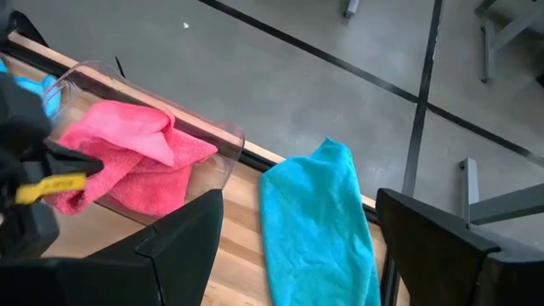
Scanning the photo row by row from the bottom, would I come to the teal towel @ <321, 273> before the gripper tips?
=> Yes
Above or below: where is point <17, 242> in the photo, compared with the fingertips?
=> Below
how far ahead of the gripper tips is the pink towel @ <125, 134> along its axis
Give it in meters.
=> About 0.283 m
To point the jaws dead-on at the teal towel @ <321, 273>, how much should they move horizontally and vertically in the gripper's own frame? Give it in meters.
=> Right: 0.058 m, down: 0.266 m
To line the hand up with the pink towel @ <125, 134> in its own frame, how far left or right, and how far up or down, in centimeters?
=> Left: 22.9 cm, down: 5.8 cm
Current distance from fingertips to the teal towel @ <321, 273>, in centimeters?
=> About 36.2 cm
